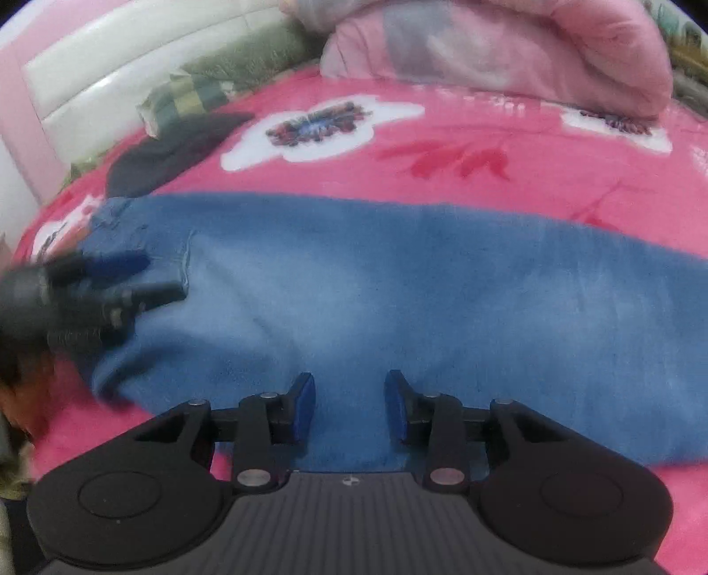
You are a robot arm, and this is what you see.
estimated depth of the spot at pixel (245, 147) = 15.6 inches.
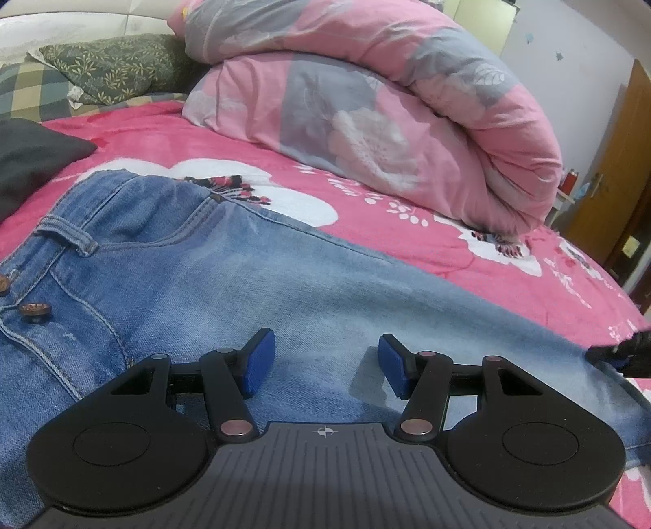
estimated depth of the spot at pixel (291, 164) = 15.9 inches.
